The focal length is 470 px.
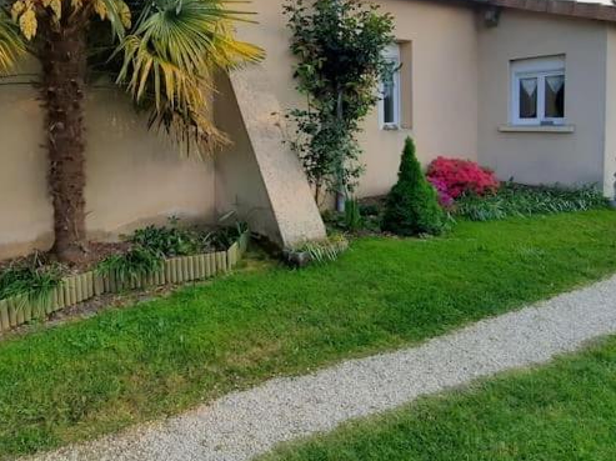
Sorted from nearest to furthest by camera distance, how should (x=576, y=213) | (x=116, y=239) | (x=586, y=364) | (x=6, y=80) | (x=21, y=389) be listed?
(x=21, y=389)
(x=586, y=364)
(x=6, y=80)
(x=116, y=239)
(x=576, y=213)

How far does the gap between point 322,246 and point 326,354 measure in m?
2.35

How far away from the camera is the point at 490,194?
34.0 feet

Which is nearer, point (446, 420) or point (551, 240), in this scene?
point (446, 420)

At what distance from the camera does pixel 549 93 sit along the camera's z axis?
36.0 feet

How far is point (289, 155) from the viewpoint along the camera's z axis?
689 centimetres

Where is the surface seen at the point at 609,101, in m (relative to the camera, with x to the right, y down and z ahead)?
(6.01, -2.69, 10.24)

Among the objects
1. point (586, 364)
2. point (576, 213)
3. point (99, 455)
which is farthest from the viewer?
point (576, 213)

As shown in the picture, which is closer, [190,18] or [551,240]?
[190,18]

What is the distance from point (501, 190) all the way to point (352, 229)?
455 cm

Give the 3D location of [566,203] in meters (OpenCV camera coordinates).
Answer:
(4.96, -0.63, 10.04)

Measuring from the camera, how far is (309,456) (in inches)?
120

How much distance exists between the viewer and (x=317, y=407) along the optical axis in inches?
142

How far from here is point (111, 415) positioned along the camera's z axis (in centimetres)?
338

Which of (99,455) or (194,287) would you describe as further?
(194,287)

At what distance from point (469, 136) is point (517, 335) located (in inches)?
304

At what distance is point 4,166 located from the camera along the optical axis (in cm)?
561

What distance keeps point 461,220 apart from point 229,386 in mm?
6346

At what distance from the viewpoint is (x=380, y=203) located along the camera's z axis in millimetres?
9416

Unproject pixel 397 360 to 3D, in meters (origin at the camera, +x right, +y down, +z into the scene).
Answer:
(0.72, 1.06, 4.32)

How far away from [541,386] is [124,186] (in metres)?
5.43

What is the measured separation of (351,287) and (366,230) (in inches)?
96.1

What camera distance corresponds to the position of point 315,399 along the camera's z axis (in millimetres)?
3708
